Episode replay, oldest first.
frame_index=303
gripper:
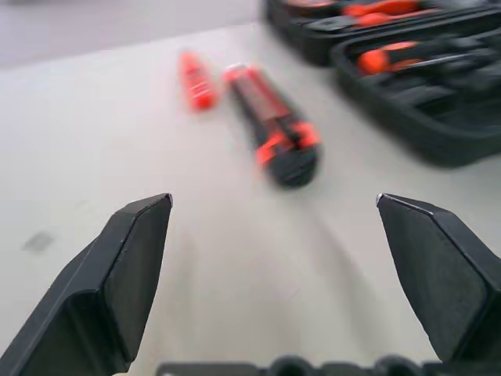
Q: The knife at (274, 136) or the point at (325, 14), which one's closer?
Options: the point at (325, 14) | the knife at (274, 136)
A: the knife at (274, 136)
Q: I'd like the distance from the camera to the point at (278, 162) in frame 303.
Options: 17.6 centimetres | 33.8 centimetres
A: 17.6 centimetres
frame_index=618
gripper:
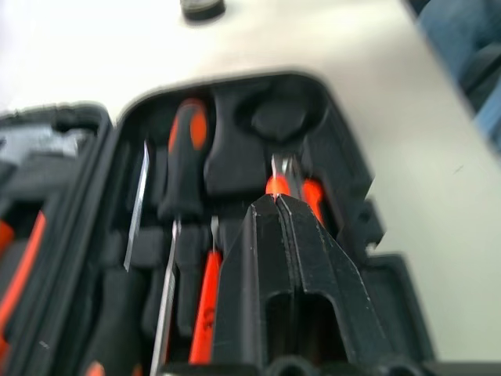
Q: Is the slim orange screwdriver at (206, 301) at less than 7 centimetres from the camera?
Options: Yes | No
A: No
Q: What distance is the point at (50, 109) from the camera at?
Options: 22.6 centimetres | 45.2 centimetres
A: 22.6 centimetres
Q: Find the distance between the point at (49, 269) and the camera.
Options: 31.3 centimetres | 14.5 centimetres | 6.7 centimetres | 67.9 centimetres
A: 14.5 centimetres
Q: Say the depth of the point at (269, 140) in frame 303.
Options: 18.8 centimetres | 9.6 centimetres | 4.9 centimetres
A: 18.8 centimetres
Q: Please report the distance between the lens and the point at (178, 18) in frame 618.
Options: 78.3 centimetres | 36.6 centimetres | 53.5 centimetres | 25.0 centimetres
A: 36.6 centimetres
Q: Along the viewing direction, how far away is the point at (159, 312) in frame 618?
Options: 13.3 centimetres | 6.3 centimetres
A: 13.3 centimetres
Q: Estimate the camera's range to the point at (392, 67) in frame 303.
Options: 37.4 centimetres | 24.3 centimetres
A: 24.3 centimetres
